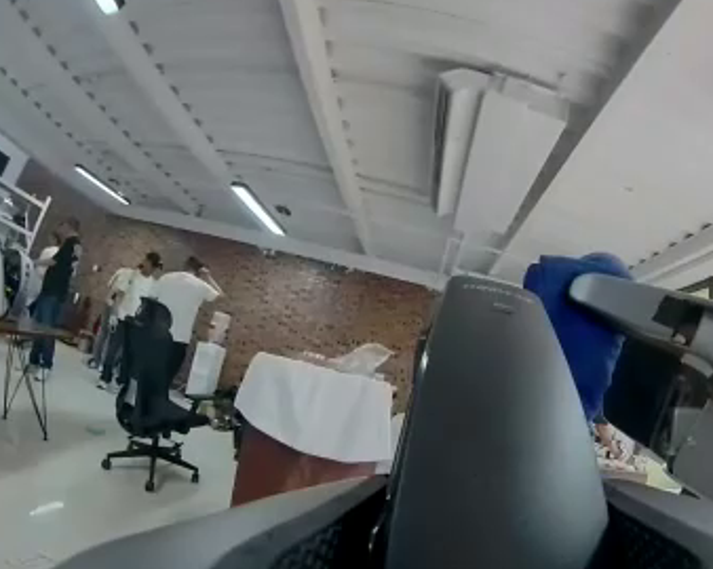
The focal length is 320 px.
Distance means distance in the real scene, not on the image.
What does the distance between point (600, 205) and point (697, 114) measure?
3.915ft

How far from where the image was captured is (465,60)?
5.414 ft

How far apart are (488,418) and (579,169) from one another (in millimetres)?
2619

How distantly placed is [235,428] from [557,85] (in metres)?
4.087

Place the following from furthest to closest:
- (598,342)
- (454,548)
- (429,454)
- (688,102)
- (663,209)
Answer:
1. (663,209)
2. (688,102)
3. (598,342)
4. (429,454)
5. (454,548)

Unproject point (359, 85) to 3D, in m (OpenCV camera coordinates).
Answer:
(-0.058, -1.396, 2.185)

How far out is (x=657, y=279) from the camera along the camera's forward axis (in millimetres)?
2311

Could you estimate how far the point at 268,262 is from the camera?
4929mm

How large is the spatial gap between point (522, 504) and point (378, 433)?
874 mm

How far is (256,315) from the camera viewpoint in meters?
4.689

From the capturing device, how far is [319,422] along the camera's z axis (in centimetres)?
83.3

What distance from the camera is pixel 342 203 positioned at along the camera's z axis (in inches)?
151.97

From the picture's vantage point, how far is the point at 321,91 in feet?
7.069

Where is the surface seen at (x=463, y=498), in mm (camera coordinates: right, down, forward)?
(26, 60, 74)

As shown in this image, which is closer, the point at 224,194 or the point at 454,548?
the point at 454,548

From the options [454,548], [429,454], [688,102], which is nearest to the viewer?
[454,548]

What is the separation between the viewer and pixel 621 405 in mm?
151

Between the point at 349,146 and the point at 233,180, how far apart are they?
6.162 feet

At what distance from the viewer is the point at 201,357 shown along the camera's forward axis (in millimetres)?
4265

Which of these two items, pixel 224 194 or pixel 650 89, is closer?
pixel 650 89

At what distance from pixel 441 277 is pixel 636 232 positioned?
269.0 centimetres

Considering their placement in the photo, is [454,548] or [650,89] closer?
[454,548]

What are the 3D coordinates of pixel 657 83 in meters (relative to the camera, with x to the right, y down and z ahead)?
(1.461, -1.206, 1.088)
